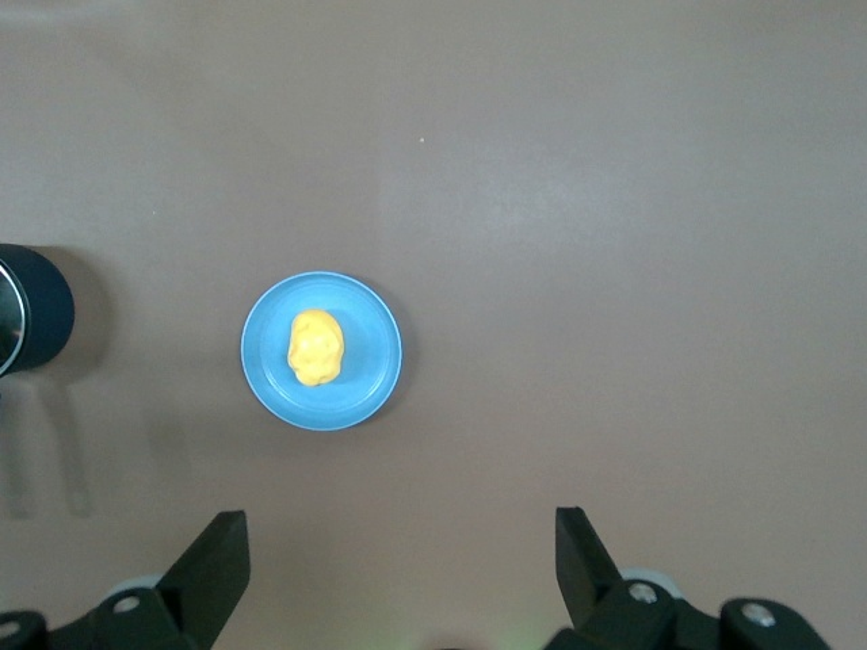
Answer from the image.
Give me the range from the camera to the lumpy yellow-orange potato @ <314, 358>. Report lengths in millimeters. Approximately 618 mm.
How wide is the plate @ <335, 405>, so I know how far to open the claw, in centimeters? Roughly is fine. Best guess: 20 cm.
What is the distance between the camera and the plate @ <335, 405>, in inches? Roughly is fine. Looks like 26 in.
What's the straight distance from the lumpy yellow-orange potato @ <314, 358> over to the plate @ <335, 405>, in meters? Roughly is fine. It comes to 0.08 m.
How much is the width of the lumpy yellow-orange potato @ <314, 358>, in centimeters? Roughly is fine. Roughly 6 cm.
